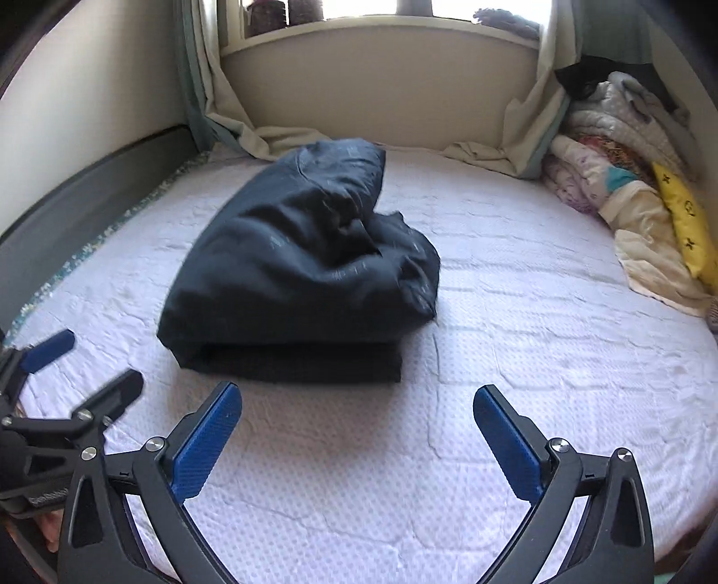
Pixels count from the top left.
Operator: what depth is pixel (525, 408) at
Measure in centimetres. Round it. Answer in JSON.
Robot: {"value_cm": 20}
Operator: Who is nearer to the camera, pixel (535, 275) or pixel (225, 87)? Answer in JSON.
Robot: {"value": "pixel (535, 275)"}
Operator: Pixel (512, 470) — depth (centimetres)? Round it. Answer in JSON.
Robot: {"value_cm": 7}
